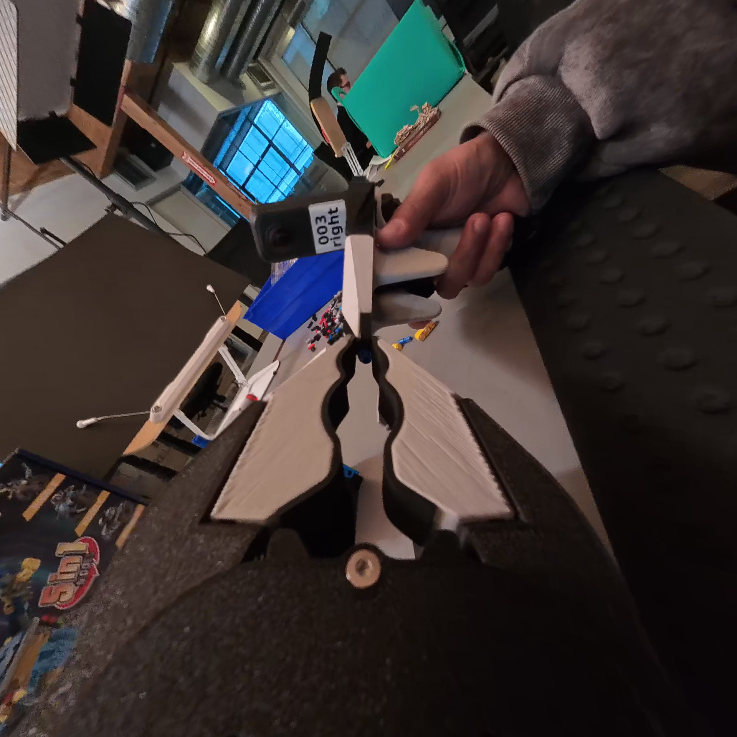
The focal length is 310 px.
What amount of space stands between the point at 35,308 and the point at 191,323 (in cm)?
21.0

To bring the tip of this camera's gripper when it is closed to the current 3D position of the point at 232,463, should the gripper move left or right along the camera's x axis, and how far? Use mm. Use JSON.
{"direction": "left", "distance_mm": 33}

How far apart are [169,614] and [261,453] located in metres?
0.035

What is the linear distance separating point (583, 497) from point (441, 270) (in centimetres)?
13.1

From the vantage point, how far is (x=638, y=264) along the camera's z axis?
0.163 m

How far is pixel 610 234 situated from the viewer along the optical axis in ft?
0.611

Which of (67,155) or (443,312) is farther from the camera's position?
(67,155)

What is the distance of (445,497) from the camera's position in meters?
0.067

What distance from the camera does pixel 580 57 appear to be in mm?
183

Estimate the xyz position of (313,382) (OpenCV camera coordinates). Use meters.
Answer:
(-0.018, 0.004, 0.102)

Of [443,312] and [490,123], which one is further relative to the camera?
[443,312]

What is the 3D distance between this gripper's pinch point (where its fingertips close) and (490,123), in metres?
0.179

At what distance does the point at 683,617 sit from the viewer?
90 millimetres

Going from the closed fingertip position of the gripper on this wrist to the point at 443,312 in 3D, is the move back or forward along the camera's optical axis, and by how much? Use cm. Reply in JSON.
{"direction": "forward", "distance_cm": 15.8}

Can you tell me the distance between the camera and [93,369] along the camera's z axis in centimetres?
46.1

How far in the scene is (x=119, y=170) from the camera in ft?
14.871

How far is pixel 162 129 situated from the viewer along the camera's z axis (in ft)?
12.086

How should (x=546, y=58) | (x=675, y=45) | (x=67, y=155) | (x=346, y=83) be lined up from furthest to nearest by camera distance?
(x=346, y=83)
(x=67, y=155)
(x=546, y=58)
(x=675, y=45)

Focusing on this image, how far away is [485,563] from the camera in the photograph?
56 millimetres

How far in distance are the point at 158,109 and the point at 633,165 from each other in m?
6.774

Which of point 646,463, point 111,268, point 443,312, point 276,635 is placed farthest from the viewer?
point 111,268

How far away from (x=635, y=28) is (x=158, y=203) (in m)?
6.221

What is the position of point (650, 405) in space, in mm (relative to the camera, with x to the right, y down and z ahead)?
(112, 15, 123)

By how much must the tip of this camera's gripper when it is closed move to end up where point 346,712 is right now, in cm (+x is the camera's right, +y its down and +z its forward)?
(-0.3, 5.7, -11.5)

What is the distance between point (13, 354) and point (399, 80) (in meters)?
1.379

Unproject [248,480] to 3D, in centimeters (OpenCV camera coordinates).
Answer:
(-2.7, 2.5, 7.1)
